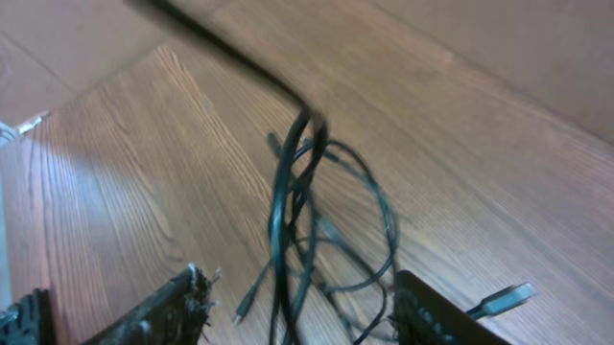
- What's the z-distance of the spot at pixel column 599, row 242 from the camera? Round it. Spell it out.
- thirty-five centimetres
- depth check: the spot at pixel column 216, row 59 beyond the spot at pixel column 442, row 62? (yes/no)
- yes
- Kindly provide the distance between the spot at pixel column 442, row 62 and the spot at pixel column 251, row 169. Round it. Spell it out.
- thirty-six centimetres
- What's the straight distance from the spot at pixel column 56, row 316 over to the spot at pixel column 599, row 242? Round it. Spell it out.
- seventy-one centimetres
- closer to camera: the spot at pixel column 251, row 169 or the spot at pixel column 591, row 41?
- the spot at pixel column 591, row 41
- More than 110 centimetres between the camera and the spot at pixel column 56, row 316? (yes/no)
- no
